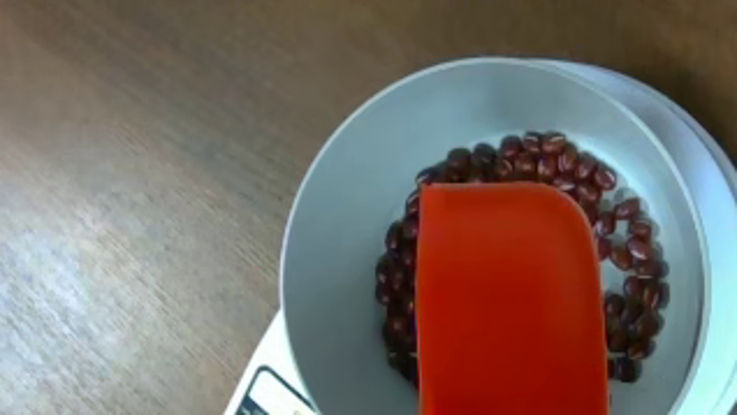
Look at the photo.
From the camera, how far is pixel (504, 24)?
288 millimeters
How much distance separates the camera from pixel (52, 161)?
396 millimeters
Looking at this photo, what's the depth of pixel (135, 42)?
375 millimeters
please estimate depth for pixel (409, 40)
306 millimeters
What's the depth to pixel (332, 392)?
221 millimeters
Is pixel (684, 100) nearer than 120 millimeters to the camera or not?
no
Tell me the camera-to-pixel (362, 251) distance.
247 millimeters
